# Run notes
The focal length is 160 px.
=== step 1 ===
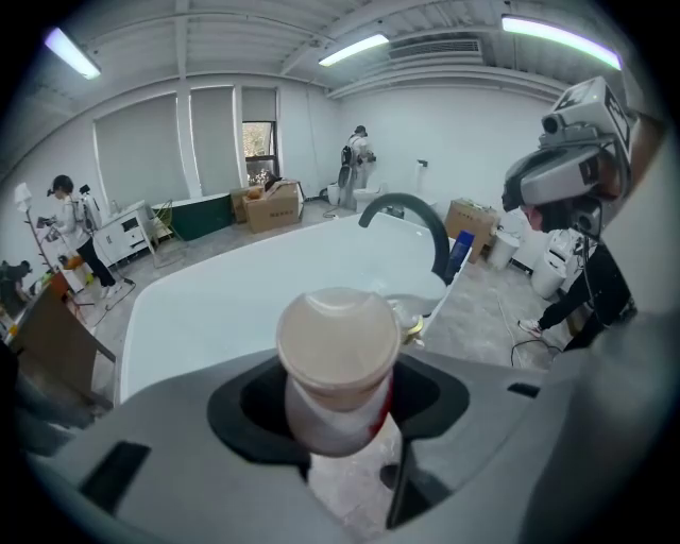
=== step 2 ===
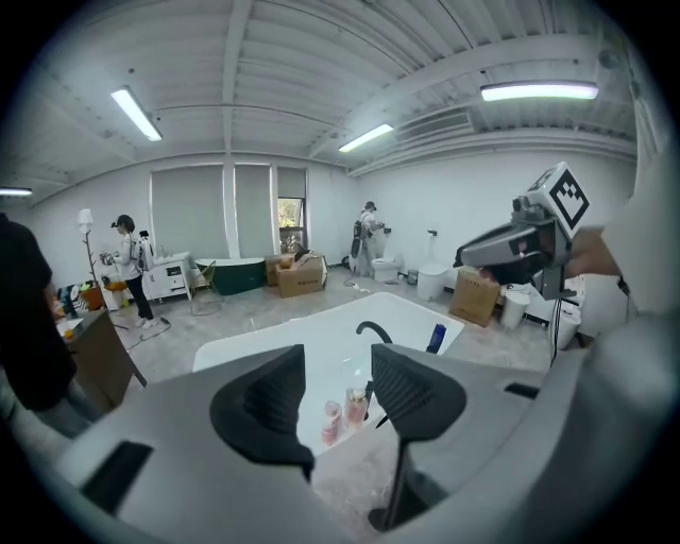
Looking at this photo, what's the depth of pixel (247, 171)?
Roughly 2.95 metres from the viewpoint.
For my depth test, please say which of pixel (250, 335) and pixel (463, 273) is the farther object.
My answer is pixel (463, 273).
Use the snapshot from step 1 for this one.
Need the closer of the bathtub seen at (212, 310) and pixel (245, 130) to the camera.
The bathtub seen at (212, 310), I think.
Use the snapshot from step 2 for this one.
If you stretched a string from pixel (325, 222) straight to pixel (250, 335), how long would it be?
About 3.82 metres.
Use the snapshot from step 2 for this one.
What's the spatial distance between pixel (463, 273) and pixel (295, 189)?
3.94 metres
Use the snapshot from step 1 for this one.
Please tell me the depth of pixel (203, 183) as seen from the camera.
Depth: 2.31 metres.
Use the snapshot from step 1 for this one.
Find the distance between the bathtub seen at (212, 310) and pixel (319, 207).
About 3.16 metres, straight-line.
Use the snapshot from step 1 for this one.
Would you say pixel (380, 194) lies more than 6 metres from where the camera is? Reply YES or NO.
NO
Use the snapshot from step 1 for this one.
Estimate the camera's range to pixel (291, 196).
2.23 metres or so.
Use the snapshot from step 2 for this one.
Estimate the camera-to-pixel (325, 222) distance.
It's 4.30 metres away.
